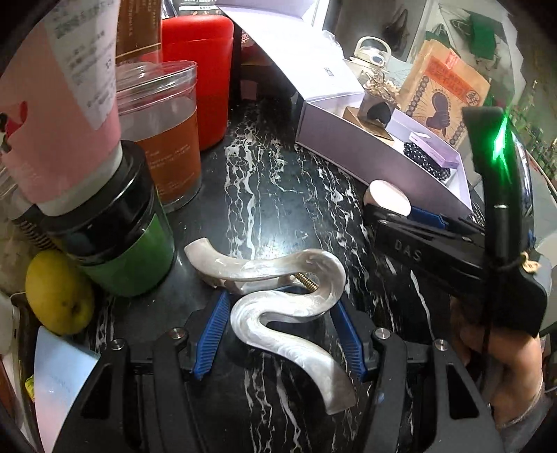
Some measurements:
<question>Quick one: depth of the spot at pixel (309, 290)? Roughly is fine. Tell me briefly.</question>
<answer>The camera is 0.11m from the spot at pixel (309, 290).</answer>
<question>What's nearer the camera in this picture, the spot at pixel (149, 308) or the spot at pixel (303, 72)? Tell me briefly.</question>
<answer>Going with the spot at pixel (149, 308).</answer>
<question>Okay, the spot at pixel (291, 69) versus the spot at pixel (239, 313): which one's closer to the camera? Tell me briefly.</question>
<answer>That would be the spot at pixel (239, 313).</answer>
<question>Between the spot at pixel (352, 398) and the spot at pixel (298, 379), what's closest to the camera? Tell me briefly.</question>
<answer>The spot at pixel (352, 398) is nearer.</answer>
